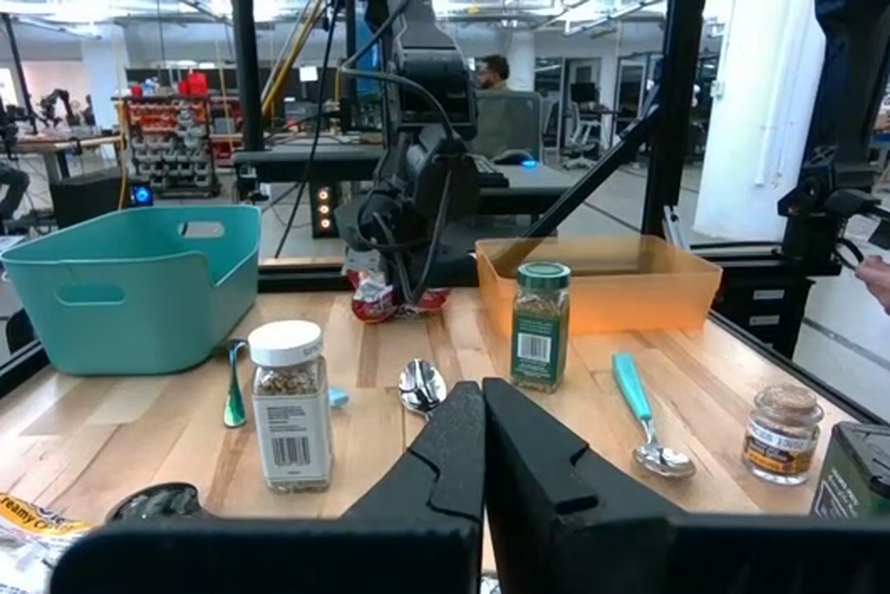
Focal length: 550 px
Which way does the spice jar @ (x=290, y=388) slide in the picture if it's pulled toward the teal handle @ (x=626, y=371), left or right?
right
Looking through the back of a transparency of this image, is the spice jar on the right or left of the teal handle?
right
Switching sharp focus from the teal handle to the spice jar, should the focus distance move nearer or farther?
nearer
